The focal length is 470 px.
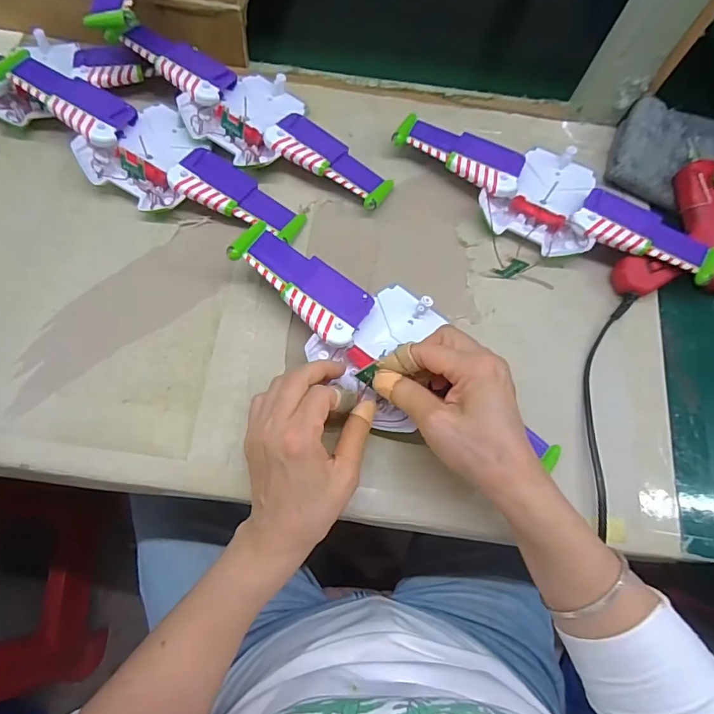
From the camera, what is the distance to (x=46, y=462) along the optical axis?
12.89 inches

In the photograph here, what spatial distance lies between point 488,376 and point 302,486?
5.30 inches

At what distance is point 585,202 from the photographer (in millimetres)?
440

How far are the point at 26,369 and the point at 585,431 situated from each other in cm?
44.8

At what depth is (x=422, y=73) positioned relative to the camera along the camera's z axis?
893 mm

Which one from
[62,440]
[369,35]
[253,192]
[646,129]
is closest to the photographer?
[62,440]

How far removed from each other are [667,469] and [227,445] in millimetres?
345

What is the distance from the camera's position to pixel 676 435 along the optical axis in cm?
39.9

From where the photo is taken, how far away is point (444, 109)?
49.4cm

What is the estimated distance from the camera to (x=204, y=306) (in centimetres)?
39.0

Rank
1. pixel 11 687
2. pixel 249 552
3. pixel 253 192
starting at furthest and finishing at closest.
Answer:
1. pixel 11 687
2. pixel 253 192
3. pixel 249 552

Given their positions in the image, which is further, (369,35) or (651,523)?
(369,35)

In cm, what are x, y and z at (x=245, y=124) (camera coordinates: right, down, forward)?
(-10.5, -21.4, 43.3)

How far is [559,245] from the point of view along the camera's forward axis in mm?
436

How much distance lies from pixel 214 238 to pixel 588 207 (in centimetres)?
33.6

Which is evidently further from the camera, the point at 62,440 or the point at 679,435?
the point at 679,435

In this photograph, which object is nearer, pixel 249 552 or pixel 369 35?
pixel 249 552

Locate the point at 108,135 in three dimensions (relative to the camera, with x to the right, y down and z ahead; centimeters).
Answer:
(-22.1, -19.5, 40.4)

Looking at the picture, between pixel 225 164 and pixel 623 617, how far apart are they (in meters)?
0.455

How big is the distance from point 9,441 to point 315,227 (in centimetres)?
30.6

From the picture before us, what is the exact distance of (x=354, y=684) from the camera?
0.829 ft

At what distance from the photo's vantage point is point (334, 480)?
0.996ft

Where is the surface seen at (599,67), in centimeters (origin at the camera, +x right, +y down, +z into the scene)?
(22.2, -26.7, 46.6)
